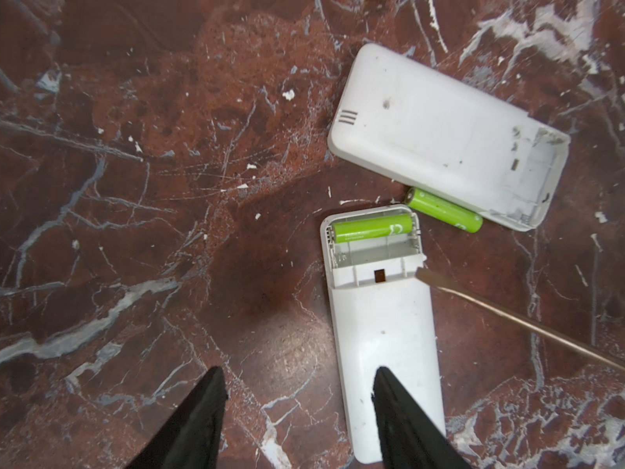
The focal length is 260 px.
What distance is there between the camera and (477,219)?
15.1 centimetres

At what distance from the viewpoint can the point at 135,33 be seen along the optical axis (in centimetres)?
13.3

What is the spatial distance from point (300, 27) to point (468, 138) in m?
0.106

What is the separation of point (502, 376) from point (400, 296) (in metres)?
0.096

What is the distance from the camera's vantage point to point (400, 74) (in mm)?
136

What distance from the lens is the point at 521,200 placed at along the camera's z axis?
0.506 ft

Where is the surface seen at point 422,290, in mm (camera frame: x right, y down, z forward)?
(58, 28, 143)

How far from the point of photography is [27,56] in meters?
0.127

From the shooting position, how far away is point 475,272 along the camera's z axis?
0.164m

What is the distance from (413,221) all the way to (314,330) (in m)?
0.080

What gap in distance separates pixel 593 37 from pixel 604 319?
162mm

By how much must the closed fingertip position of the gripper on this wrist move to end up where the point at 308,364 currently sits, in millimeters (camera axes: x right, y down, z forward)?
(3, 21, 61)

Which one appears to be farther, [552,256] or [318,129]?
[552,256]

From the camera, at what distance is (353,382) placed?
141 millimetres

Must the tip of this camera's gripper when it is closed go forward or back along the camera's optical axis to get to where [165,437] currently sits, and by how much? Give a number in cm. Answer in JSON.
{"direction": "back", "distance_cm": 3.2}

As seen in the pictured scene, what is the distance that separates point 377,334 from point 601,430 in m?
0.176

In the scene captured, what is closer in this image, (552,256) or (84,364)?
(84,364)

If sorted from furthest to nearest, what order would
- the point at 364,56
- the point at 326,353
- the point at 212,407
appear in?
the point at 326,353, the point at 364,56, the point at 212,407

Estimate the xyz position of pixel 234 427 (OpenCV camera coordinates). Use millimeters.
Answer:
(-46, 106, 152)

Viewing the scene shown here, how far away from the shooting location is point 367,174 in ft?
0.500

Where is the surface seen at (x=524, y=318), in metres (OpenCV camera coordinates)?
(0.131, 0.049, 0.170)

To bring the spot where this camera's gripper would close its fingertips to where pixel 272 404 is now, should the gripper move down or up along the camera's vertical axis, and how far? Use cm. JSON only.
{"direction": "down", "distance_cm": 4.3}

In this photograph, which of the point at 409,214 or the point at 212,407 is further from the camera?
the point at 409,214

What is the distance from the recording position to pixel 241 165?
0.144 m

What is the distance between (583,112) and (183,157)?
0.238m

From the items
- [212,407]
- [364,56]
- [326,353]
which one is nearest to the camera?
[212,407]

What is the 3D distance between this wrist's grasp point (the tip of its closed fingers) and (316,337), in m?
0.061
